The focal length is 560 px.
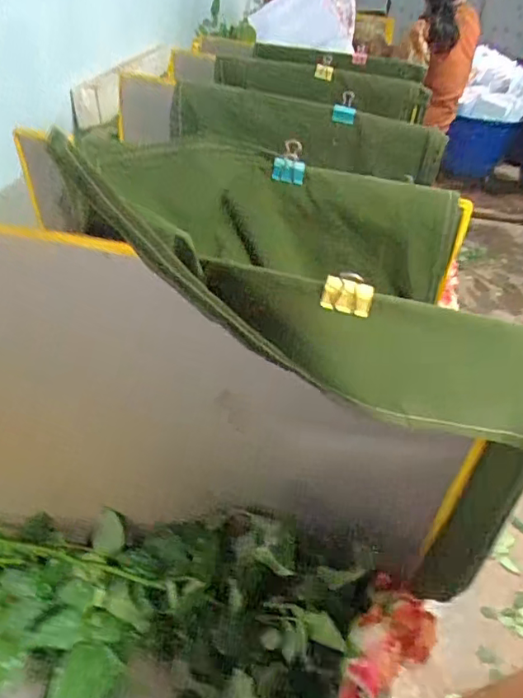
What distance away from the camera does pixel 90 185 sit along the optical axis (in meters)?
0.35

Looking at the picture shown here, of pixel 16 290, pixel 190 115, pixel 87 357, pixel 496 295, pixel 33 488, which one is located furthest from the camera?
pixel 496 295

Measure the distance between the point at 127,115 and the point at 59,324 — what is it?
57.1cm

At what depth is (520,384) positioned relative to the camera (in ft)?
1.27

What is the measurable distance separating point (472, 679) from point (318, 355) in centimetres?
120.6

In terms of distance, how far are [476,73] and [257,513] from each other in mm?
2229

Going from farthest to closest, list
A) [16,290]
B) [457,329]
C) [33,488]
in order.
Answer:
[33,488] → [16,290] → [457,329]

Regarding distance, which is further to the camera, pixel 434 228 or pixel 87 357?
pixel 434 228

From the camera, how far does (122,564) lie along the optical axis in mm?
564

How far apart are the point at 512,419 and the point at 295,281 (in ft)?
0.60

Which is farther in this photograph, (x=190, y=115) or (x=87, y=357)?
(x=190, y=115)

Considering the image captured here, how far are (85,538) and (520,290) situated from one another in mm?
2522

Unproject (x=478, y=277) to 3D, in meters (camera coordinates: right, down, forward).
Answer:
(1.043, -0.344, 2.691)

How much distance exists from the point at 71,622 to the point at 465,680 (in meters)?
1.11

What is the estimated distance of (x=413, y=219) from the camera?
601mm

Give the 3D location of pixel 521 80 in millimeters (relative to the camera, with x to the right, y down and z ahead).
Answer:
(1120, -1155, 2403)

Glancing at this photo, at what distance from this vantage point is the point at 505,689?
0.36 meters

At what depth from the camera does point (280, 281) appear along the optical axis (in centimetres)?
39.8

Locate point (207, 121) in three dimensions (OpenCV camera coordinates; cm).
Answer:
(-8.4, -35.2, 86.6)

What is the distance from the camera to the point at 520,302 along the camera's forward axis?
8.734ft

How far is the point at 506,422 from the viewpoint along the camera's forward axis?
0.40 metres

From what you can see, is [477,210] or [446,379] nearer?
[446,379]

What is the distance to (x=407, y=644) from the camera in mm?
495
